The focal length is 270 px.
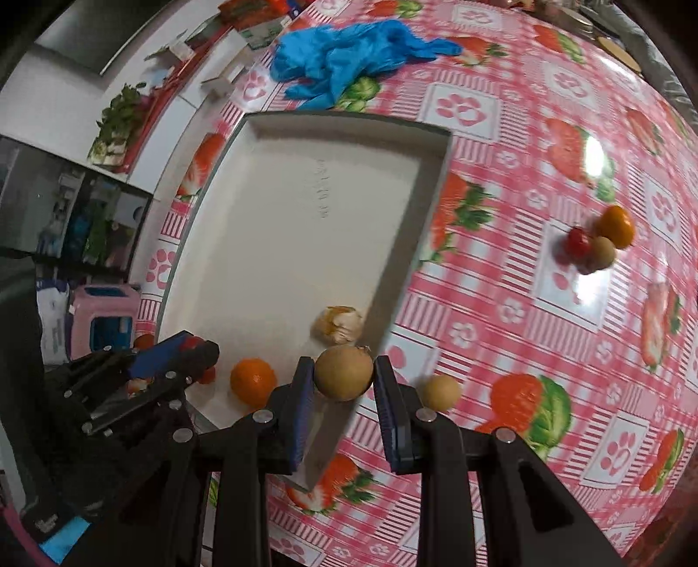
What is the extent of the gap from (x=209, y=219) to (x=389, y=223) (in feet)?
0.594

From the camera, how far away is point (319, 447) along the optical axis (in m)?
0.198

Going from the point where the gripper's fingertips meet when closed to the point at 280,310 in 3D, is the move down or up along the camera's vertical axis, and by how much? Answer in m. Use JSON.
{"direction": "up", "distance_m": 0.026}

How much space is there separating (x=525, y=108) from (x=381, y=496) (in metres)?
0.379

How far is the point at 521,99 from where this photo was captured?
0.166 metres

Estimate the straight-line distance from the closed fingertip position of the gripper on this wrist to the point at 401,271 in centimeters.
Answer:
9.2

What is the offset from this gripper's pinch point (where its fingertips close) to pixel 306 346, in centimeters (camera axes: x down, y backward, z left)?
(0.2, -7.9, 3.0)

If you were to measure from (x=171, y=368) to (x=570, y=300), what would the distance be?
277mm

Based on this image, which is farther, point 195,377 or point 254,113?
point 254,113

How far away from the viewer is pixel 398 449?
0.066 m

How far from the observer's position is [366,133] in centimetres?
19.8

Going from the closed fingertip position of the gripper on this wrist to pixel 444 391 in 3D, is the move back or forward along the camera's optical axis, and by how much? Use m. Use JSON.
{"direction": "forward", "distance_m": 0.027}

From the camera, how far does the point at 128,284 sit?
3.601ft

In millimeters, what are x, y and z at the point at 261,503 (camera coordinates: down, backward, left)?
(47, -47, 19)

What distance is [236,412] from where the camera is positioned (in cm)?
22.6

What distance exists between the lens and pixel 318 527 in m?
0.192

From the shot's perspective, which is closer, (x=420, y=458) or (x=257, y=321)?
(x=420, y=458)

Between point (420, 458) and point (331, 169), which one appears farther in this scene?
point (331, 169)

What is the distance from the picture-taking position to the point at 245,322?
0.229 metres

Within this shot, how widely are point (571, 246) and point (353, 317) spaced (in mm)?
171

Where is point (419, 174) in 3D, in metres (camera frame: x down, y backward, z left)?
(-0.098, -0.191, -0.061)

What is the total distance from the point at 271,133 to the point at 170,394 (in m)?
0.260

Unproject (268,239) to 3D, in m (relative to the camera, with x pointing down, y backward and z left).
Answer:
(-0.052, -0.229, 0.066)

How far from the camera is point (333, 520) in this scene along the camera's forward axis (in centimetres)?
18.9

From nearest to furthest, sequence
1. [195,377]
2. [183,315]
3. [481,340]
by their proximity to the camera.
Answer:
[195,377]
[481,340]
[183,315]

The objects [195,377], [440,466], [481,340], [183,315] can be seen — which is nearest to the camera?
[440,466]

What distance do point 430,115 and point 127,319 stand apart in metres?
1.326
